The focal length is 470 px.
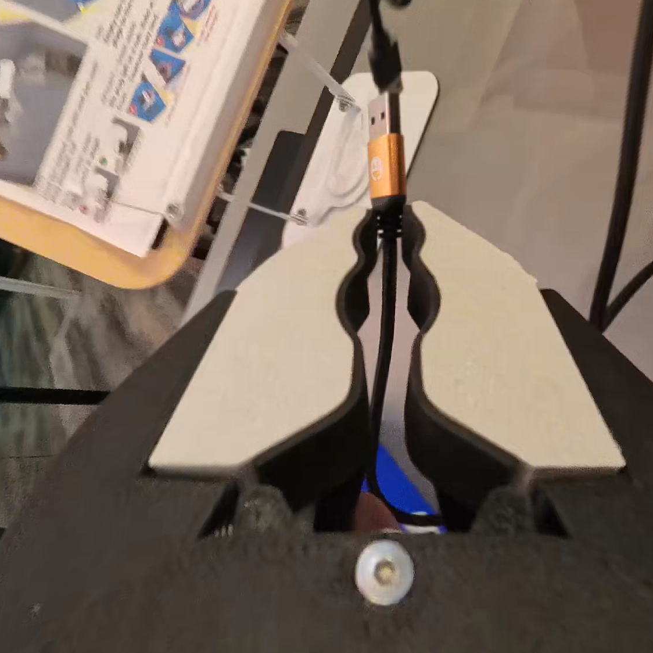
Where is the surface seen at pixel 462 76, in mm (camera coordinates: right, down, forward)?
(126, -230, 384)

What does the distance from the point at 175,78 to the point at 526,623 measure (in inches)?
15.83

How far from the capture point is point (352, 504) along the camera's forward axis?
201mm

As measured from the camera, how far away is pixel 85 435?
2.98 inches

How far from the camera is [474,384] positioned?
7.4 centimetres

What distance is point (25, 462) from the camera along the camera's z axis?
418.7cm

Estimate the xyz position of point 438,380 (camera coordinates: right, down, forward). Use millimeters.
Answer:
(19, 8, 76)

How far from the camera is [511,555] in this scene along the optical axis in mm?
53

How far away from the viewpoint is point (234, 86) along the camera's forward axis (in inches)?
13.24

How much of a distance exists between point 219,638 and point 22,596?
0.080 ft

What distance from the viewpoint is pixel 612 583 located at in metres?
0.050

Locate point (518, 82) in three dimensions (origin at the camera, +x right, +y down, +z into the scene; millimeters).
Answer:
(158, -199, 335)

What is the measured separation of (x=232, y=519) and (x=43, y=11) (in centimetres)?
45.4

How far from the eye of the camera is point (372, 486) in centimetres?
19.6

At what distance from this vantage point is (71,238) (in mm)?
399
